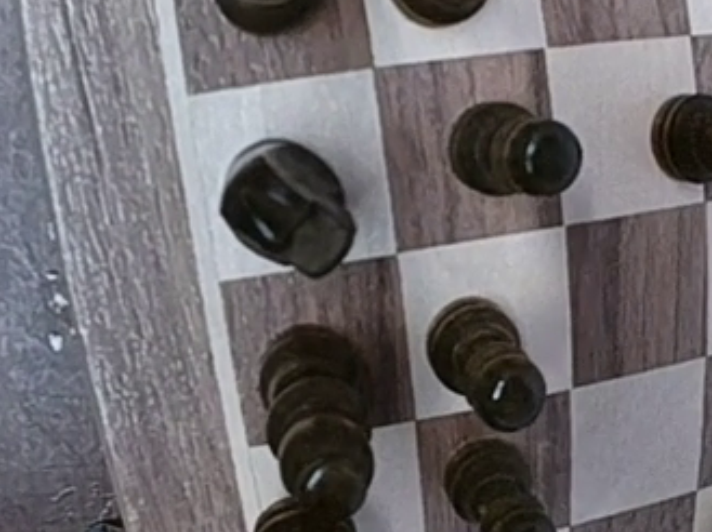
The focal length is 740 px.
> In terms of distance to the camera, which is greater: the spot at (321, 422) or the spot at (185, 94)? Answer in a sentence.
The spot at (185, 94) is further away.
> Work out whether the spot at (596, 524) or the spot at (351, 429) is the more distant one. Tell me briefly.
Looks like the spot at (596, 524).
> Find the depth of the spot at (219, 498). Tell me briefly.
Estimated at 5.0 inches.
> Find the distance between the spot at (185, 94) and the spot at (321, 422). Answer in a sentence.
I'd say 2.2 inches.
